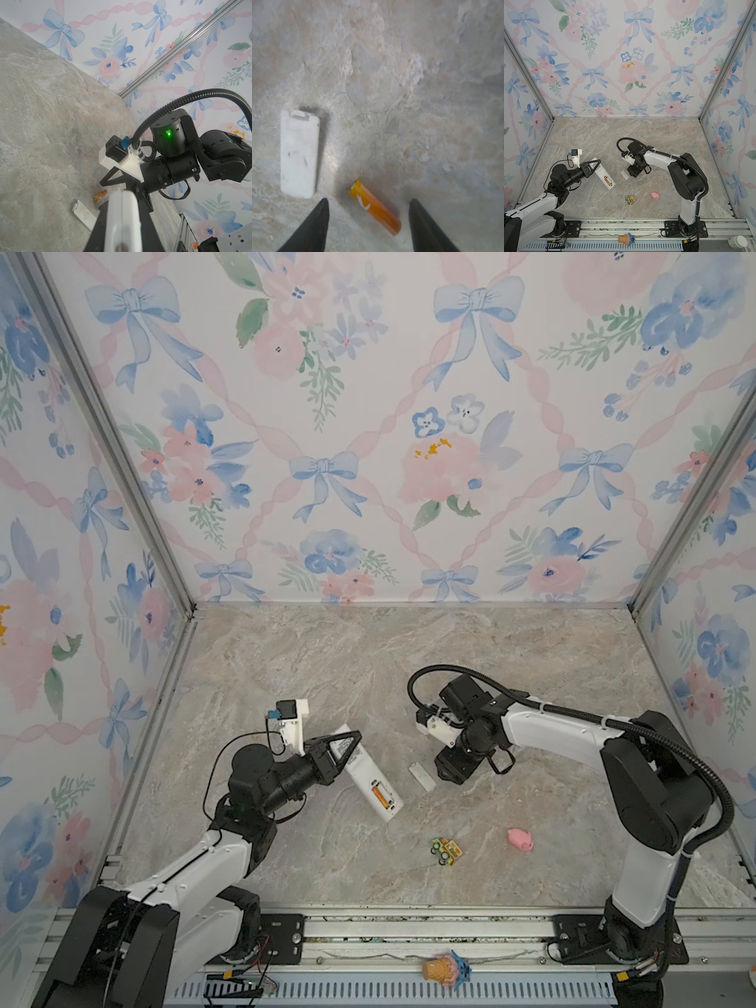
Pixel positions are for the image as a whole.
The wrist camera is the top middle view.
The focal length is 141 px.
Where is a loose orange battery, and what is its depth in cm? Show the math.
Location: (374, 207)
Edges: (352, 186), (399, 231)
Apparent size = √((399 − 352)² + (231 − 186)²) = 65 px
True size ≈ 4.3 cm
Depth = focal length × true size ÷ apparent size = 141 × 4.3 ÷ 65 = 9.3 cm
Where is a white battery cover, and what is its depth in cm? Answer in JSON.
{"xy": [298, 152], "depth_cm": 9.4}
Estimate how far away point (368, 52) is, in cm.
8.5
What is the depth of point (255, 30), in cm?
8.9
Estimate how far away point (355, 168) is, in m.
0.100
